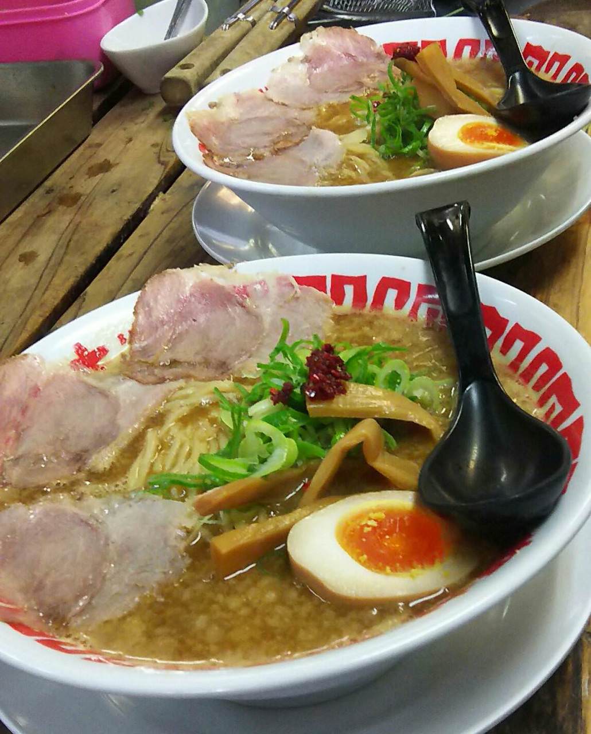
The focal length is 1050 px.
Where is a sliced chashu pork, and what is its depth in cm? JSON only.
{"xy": [217, 321], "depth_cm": 46.1}
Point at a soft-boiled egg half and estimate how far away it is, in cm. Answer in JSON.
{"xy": [378, 550], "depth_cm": 35.2}
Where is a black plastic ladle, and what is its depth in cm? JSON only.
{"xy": [483, 421], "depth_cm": 37.6}
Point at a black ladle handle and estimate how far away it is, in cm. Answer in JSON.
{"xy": [457, 288], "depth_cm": 41.9}
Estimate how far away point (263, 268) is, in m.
0.476
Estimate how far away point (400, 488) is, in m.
0.371
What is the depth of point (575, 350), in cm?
37.8
